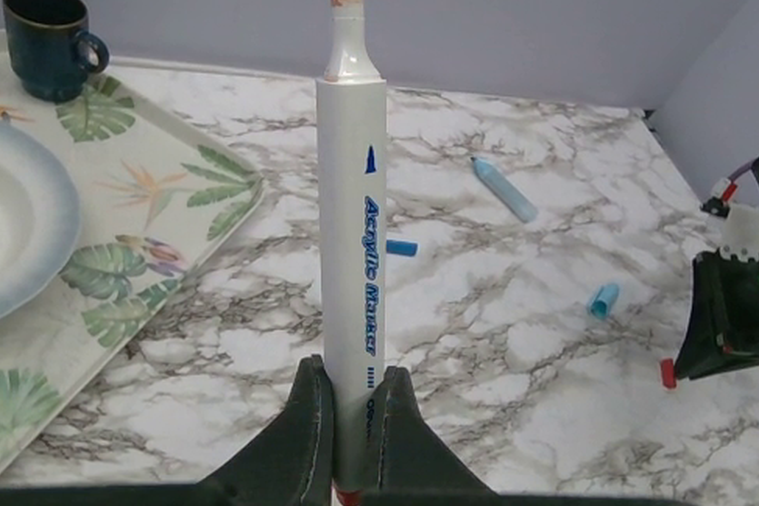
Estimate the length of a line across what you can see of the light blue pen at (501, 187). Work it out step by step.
Actual size ≈ 10.3 cm
Edges: (471, 157), (533, 219)
Apparent size = √((533 - 471)² + (219 - 157)²) = 88 px
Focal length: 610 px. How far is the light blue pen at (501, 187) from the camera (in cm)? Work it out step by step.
Distance = focal length · actual size / apparent size = 610 · 10.3 / 88 = 71.4 cm
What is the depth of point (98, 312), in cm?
45.7
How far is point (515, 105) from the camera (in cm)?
82.8
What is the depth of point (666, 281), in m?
0.719
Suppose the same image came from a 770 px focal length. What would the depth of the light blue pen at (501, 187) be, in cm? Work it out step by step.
Distance = focal length · actual size / apparent size = 770 · 10.3 / 88 = 90.1 cm
